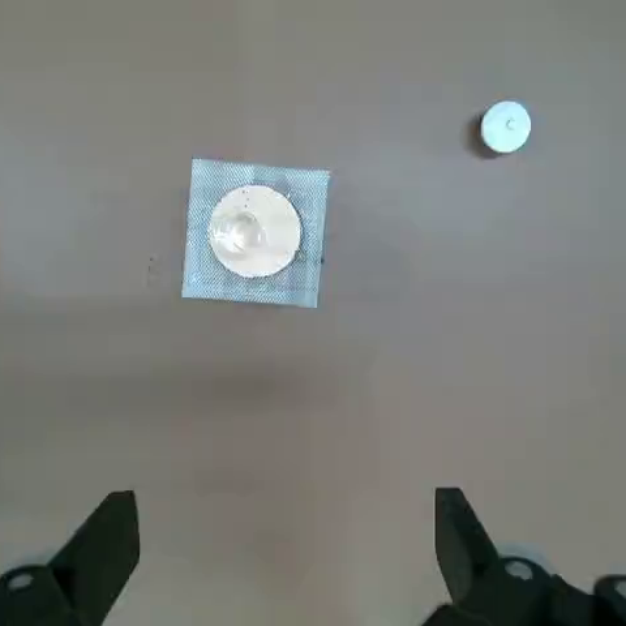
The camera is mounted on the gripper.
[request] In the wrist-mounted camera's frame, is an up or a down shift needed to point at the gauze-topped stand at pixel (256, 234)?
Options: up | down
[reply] up
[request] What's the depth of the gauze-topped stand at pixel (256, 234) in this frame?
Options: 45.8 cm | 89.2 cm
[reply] 45.8 cm
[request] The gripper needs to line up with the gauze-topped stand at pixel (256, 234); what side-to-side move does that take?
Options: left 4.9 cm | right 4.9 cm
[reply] left 4.9 cm
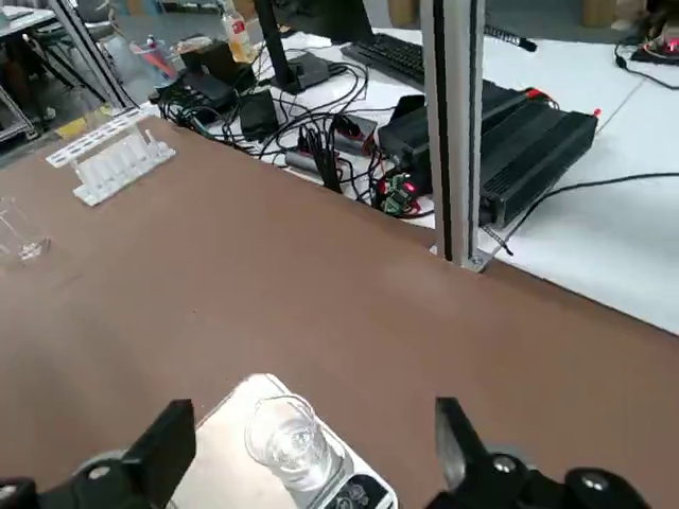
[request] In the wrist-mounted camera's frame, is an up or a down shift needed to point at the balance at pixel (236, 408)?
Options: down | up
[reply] down
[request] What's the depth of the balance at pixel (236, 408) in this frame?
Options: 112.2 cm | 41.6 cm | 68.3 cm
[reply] 41.6 cm
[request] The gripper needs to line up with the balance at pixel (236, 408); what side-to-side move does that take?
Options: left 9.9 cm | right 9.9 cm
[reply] left 9.9 cm
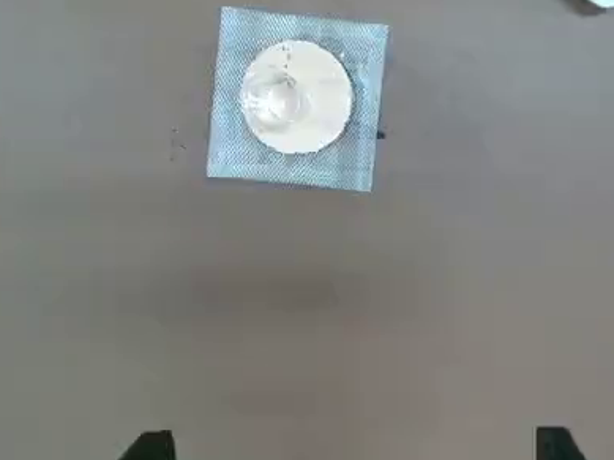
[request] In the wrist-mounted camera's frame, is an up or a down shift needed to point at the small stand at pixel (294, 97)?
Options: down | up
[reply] up
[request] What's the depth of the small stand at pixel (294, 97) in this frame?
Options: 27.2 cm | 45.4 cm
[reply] 45.4 cm
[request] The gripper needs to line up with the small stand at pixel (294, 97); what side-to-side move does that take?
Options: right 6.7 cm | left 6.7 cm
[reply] left 6.7 cm
